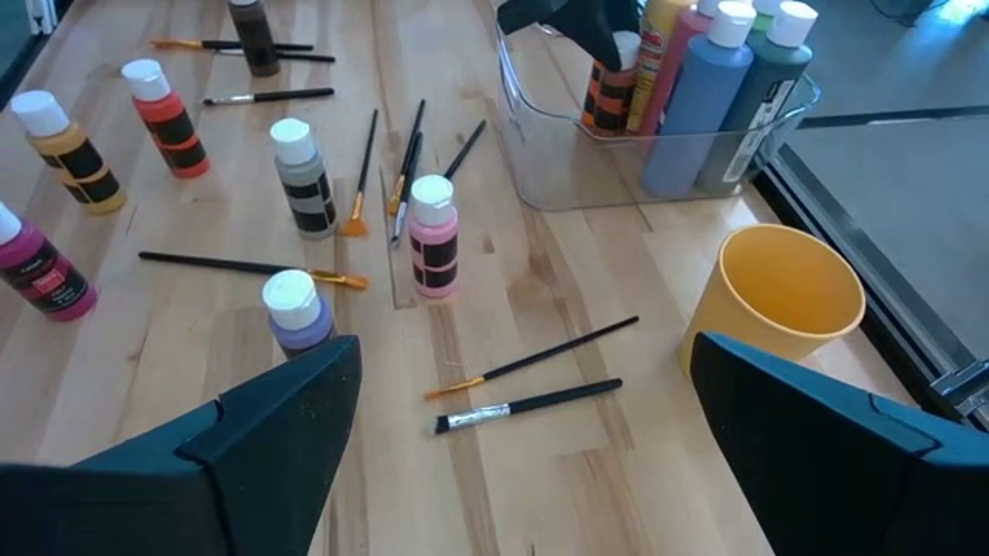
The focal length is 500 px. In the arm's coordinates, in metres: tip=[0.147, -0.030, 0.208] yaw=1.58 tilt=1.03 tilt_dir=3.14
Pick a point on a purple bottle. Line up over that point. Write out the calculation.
Purple bottle: at (300, 315)
Going straight down, the gripper lands at: (502, 551)
Offset right in the picture: about -0.109 m
Offset up in the picture: about 0.095 m
Picture right, in the arm's axes = (cos(yaw), sin(yaw)) = (cos(1.58), sin(1.58)) = (-0.009, 1.000)
Picture up, in the arm's axes = (-sin(yaw), cos(yaw)) = (-1.000, -0.009)
Move = offset right * picture right + offset up * picture up = -0.109 * (-0.009, 1.000) + 0.095 * (-1.000, -0.009) = (-0.094, -0.110) m
Goal = tip + move = (0.147, -0.030) + (-0.094, -0.110) = (0.053, -0.140) m
Length of the move = sqrt((-0.094)^2 + (-0.110)^2) = 0.145 m
Lined up to begin with (within 0.02 m)? 0.145 >= 0.02, so no
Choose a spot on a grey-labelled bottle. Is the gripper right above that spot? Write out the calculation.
Grey-labelled bottle: at (300, 167)
Going straight down, the gripper lands at: (502, 551)
Offset right in the picture: about -0.146 m
Offset up in the picture: about 0.231 m
Picture right, in the arm's axes = (cos(yaw), sin(yaw)) = (cos(1.58), sin(1.58)) = (-0.009, 1.000)
Picture up, in the arm's axes = (-sin(yaw), cos(yaw)) = (-1.000, -0.009)
Move = offset right * picture right + offset up * picture up = -0.146 * (-0.009, 1.000) + 0.231 * (-1.000, -0.009) = (-0.230, -0.148) m
Goal = tip + move = (0.147, -0.030) + (-0.230, -0.148) = (-0.083, -0.178) m
Length of the move = sqrt((-0.230)^2 + (-0.148)^2) = 0.274 m
Lined up (within 0.02 m)? 0.274 >= 0.02, so no
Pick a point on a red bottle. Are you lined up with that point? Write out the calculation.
Red bottle: at (159, 105)
Going straight down, the gripper lands at: (502, 551)
Offset right in the picture: about -0.274 m
Offset up in the picture: about 0.301 m
Picture right, in the arm's axes = (cos(yaw), sin(yaw)) = (cos(1.58), sin(1.58)) = (-0.009, 1.000)
Picture up, in the arm's axes = (-sin(yaw), cos(yaw)) = (-1.000, -0.009)
Move = offset right * picture right + offset up * picture up = -0.274 * (-0.009, 1.000) + 0.301 * (-1.000, -0.009) = (-0.299, -0.277) m
Goal = tip + move = (0.147, -0.030) + (-0.299, -0.277) = (-0.152, -0.307) m
Length of the move = sqrt((-0.299)^2 + (-0.277)^2) = 0.408 m
Lined up (within 0.02 m)? 0.408 >= 0.02, so no
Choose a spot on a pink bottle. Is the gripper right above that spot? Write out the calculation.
Pink bottle: at (435, 226)
Going straight down, the gripper lands at: (502, 551)
Offset right in the picture: about -0.045 m
Offset up in the picture: about 0.176 m
Picture right, in the arm's axes = (cos(yaw), sin(yaw)) = (cos(1.58), sin(1.58)) = (-0.009, 1.000)
Picture up, in the arm's axes = (-sin(yaw), cos(yaw)) = (-1.000, -0.009)
Move = offset right * picture right + offset up * picture up = -0.045 * (-0.009, 1.000) + 0.176 * (-1.000, -0.009) = (-0.176, -0.047) m
Goal = tip + move = (0.147, -0.030) + (-0.176, -0.047) = (-0.029, -0.077) m
Length of the move = sqrt((-0.176)^2 + (-0.047)^2) = 0.182 m
Lined up (within 0.02 m)? 0.182 >= 0.02, so no
